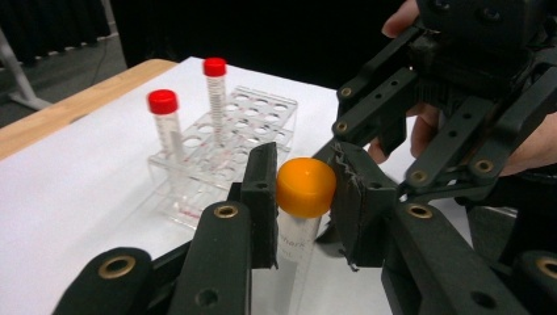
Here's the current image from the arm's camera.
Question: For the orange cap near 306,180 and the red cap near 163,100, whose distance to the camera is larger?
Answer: It's the red cap.

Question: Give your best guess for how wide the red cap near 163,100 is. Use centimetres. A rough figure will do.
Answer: Close to 2 cm.

